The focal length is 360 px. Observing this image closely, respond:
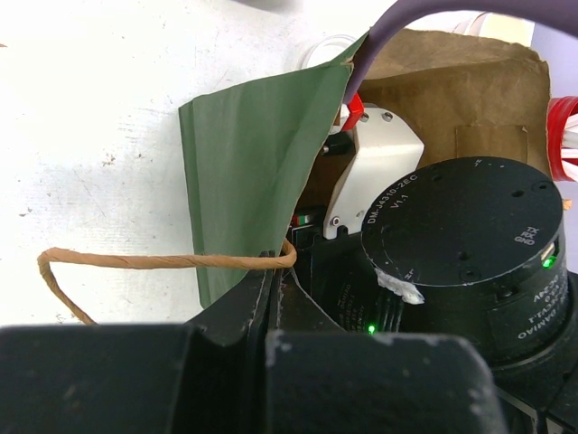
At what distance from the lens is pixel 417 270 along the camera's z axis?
0.106 meters

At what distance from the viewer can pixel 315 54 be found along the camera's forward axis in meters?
0.392

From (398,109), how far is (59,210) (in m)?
0.288

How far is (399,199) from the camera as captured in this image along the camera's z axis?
0.130m

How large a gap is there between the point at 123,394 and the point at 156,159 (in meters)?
0.337

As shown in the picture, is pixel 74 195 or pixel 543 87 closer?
pixel 543 87

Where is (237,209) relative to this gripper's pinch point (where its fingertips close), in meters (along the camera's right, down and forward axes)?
(-0.021, -0.023, 0.039)

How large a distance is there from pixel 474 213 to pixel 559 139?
0.397 meters

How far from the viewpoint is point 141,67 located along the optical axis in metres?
0.317

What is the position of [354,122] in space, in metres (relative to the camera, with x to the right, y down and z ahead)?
(0.033, -0.049, 0.176)

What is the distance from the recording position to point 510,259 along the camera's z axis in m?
0.097

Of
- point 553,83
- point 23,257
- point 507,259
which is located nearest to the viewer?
point 507,259

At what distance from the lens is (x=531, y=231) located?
0.329ft

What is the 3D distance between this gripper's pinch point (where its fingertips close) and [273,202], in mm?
25

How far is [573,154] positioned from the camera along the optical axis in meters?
0.424

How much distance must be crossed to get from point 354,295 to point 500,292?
8.9 cm

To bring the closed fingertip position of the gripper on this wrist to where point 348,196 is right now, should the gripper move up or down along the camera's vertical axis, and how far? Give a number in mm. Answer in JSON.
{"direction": "up", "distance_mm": 30}

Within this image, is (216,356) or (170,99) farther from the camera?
(170,99)

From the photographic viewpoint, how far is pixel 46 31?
0.919 ft

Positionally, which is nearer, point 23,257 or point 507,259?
point 507,259

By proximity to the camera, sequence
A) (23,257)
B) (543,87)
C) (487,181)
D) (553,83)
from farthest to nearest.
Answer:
(553,83) → (23,257) → (543,87) → (487,181)

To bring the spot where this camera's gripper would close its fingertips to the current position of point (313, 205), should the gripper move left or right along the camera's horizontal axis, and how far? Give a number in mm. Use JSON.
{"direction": "right", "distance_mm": 20}

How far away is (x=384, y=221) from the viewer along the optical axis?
12.6 cm

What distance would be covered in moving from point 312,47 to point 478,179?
1.086ft

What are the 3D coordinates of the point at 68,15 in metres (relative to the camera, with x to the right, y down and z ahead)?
(-0.178, -0.166, 0.285)

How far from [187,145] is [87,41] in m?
0.115

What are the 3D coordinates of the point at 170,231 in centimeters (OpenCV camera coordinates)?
(-11.8, 1.1, 35.8)
